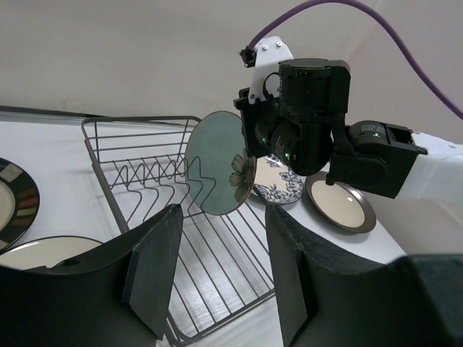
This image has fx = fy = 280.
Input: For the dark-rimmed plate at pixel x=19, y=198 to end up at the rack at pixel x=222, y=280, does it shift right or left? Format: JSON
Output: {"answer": "right"}
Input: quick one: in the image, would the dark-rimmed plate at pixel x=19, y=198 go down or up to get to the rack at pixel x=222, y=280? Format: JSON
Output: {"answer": "down"}
